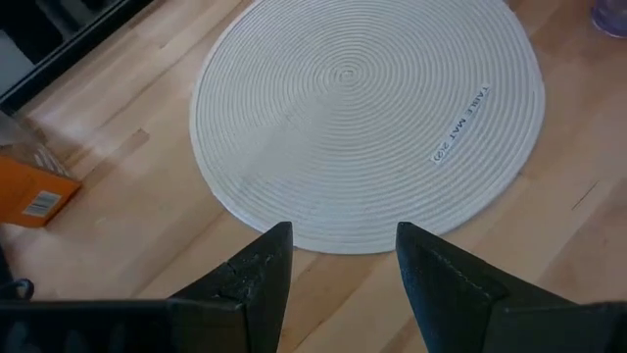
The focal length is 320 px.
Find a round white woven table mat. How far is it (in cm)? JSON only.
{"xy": [367, 117], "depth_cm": 31.6}
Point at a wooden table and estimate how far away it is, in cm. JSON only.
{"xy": [128, 196], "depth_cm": 34.6}
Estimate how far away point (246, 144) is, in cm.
33.5
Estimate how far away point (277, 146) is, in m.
0.326
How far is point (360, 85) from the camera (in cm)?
33.2
